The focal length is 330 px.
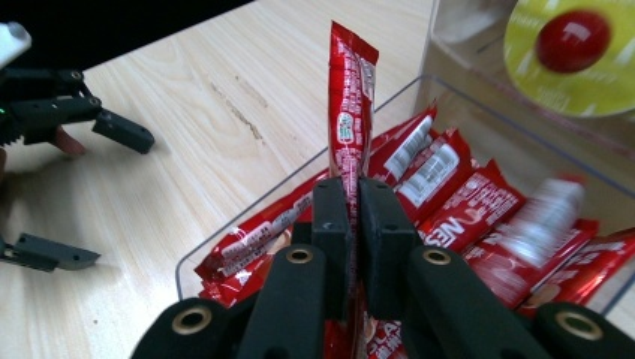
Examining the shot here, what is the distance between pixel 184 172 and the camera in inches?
9.87

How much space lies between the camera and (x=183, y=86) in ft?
1.02

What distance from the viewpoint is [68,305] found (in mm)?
196

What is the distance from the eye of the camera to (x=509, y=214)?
0.463ft

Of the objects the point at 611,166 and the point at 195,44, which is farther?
the point at 195,44

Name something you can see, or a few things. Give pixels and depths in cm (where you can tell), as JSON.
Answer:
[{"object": "yellow disc", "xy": [569, 51], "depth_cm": 9.0}, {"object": "clear tray", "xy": [225, 238]}]

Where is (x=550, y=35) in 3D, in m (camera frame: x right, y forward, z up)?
(0.067, 0.093, 0.042)

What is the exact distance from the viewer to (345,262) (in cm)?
7.5

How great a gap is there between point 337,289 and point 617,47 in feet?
0.38

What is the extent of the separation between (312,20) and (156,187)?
253 mm

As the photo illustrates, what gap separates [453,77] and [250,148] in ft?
0.52

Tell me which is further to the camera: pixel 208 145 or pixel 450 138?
pixel 208 145

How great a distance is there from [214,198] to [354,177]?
6.14 inches

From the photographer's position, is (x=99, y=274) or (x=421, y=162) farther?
(x=99, y=274)

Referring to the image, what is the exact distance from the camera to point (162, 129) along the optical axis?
0.28 m

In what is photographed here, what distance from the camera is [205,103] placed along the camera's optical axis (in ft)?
0.97

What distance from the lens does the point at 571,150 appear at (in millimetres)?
132

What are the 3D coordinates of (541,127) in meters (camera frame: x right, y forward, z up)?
(0.096, 0.138, 0.022)
